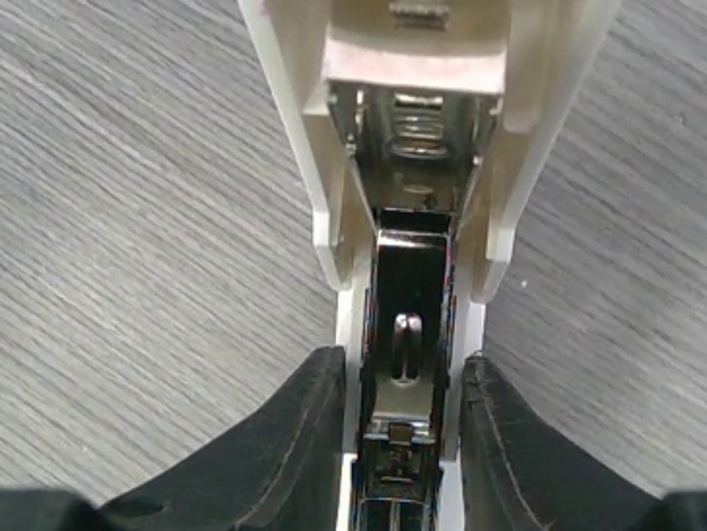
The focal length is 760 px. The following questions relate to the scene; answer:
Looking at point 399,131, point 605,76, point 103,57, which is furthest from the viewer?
point 103,57

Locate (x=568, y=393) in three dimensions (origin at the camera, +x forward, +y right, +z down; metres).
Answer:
(0.172, 0.050, 0.030)

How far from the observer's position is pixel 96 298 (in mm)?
191

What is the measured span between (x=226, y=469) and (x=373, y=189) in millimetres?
43

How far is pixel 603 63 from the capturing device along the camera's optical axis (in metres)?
0.168

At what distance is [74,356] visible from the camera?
0.632 ft

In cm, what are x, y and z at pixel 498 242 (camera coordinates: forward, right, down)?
(11.2, 2.2, -0.3)

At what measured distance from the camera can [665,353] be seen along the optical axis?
0.168 metres

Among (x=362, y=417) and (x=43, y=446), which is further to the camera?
(x=43, y=446)

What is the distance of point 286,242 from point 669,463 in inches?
4.05

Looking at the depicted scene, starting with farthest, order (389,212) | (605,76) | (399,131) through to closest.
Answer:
(605,76)
(389,212)
(399,131)

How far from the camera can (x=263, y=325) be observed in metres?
0.184

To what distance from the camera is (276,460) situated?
9.2 cm

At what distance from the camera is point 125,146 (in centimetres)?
18.8

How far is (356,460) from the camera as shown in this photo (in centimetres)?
13.4

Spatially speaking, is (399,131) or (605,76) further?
(605,76)

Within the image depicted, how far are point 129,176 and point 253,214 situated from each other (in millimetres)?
32

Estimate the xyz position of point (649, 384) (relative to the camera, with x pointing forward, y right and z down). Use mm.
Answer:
(169, 68, 27)

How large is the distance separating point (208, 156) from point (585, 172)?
0.290 ft

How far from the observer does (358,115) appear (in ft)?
0.278

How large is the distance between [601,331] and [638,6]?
7.4 cm

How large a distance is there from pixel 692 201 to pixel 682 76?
0.092 feet

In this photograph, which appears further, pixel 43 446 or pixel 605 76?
pixel 43 446
